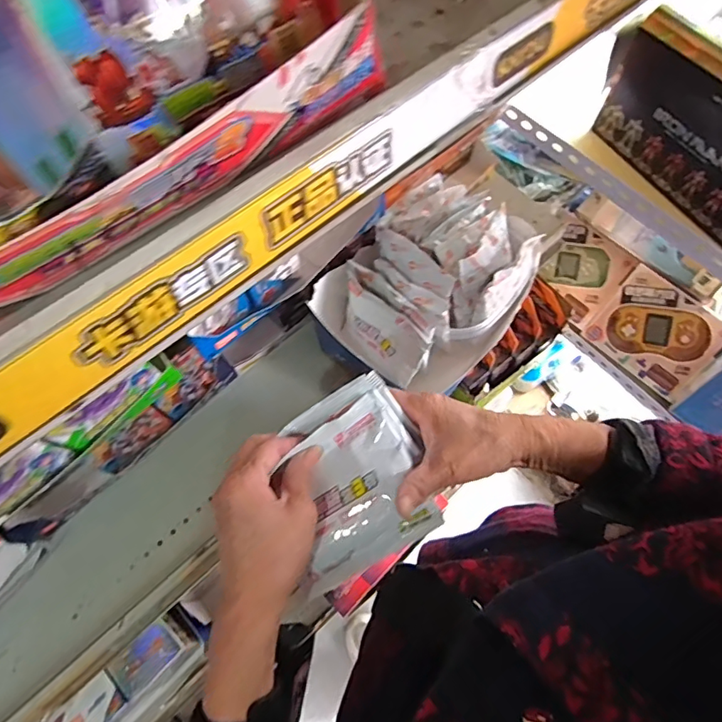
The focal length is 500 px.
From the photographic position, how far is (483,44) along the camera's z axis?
0.21 m

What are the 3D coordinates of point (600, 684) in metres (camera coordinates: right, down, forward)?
(0.097, 0.130, 0.205)

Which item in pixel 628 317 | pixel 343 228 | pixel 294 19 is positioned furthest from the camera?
pixel 628 317

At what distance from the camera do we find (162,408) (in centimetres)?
49.6

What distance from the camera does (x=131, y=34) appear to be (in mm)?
141

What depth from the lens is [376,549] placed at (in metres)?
0.36

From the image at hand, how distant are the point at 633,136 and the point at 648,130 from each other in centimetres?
2.2

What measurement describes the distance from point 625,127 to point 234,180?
22.40 inches

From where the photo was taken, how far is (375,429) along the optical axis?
355 mm

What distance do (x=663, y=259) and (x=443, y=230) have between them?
1.395ft

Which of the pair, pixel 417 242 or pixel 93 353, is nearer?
pixel 93 353

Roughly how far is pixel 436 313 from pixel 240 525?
26.1 centimetres

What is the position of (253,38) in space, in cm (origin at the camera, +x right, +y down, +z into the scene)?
(-3.5, -10.5, 15.9)

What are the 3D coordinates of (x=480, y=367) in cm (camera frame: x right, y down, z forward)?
(17.9, 0.9, 73.9)

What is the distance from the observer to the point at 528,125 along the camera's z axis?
23.61 inches

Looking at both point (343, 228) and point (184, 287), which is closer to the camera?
point (184, 287)

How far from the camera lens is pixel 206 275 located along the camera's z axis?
18.5 centimetres

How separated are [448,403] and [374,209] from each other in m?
0.23

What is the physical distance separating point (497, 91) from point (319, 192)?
11.0 centimetres

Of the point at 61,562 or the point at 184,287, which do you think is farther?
the point at 61,562

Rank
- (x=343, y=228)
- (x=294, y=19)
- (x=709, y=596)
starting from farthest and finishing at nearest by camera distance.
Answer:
1. (x=343, y=228)
2. (x=709, y=596)
3. (x=294, y=19)

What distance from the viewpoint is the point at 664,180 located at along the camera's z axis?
1.838ft

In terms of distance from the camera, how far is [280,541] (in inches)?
12.37
